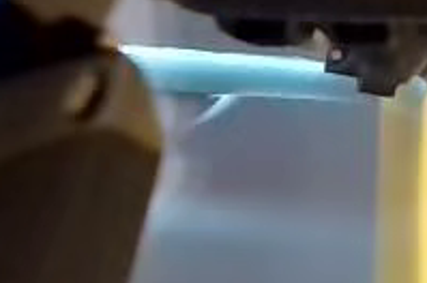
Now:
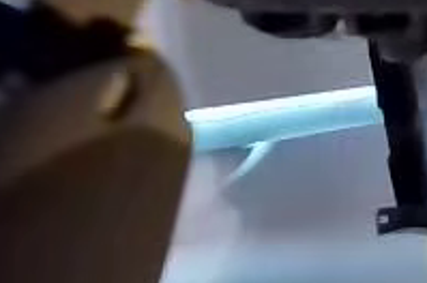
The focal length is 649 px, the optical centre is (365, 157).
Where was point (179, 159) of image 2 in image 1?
on the gripper
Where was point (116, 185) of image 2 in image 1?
on the gripper
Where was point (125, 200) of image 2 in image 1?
on the gripper
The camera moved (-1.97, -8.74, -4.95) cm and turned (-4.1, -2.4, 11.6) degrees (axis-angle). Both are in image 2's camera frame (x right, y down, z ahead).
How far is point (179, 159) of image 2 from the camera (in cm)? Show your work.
In image 1: it moves with the camera, so can't triangulate
Depth by eye ≈ 6.9 cm
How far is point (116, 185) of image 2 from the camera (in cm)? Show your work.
In image 1: it moves with the camera, so can't triangulate
Depth by eye ≈ 6.1 cm
